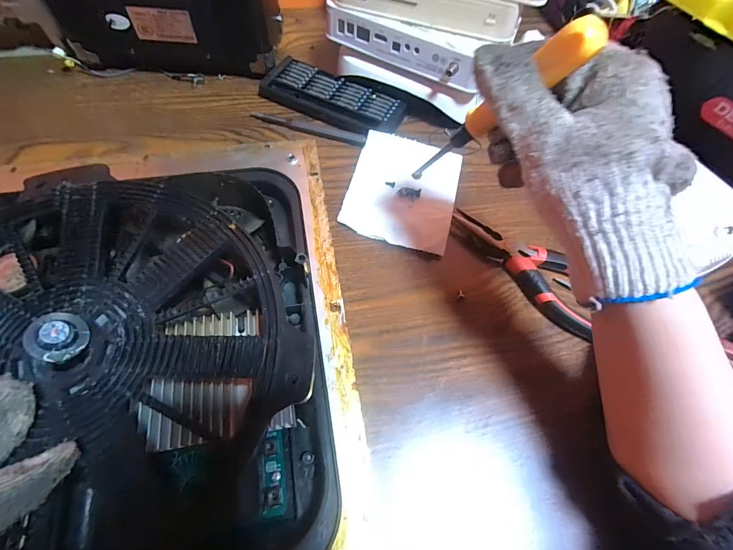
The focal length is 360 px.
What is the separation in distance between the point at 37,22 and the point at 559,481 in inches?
24.29

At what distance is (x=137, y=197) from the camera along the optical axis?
0.24m

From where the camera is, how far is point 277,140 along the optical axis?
0.37 meters

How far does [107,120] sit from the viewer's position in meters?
0.37

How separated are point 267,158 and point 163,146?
0.346ft

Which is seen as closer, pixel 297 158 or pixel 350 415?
pixel 350 415

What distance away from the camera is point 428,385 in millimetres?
272

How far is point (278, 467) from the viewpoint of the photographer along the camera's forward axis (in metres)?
0.23

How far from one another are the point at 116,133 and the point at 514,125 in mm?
385

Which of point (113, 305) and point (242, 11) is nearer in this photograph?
point (113, 305)

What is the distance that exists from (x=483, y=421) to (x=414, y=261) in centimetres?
14.0

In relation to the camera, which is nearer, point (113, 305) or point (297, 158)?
point (113, 305)

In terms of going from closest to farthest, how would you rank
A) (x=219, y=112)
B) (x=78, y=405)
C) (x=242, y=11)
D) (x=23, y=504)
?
1. (x=23, y=504)
2. (x=78, y=405)
3. (x=242, y=11)
4. (x=219, y=112)

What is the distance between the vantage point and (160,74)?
0.39m

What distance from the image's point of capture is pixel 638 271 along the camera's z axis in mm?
160

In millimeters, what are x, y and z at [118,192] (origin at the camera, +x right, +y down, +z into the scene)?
(-165, -55, 238)

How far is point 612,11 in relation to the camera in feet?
1.46

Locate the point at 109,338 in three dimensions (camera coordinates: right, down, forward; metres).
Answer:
(-0.144, 0.035, 0.199)

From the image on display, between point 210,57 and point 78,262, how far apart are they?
0.27 m

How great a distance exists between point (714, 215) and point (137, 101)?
0.59m

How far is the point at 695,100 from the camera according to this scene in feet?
1.24

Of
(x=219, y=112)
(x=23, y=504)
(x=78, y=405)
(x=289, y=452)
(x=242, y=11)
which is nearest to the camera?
(x=23, y=504)

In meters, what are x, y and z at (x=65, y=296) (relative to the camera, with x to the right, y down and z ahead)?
(-0.176, 0.012, 0.209)
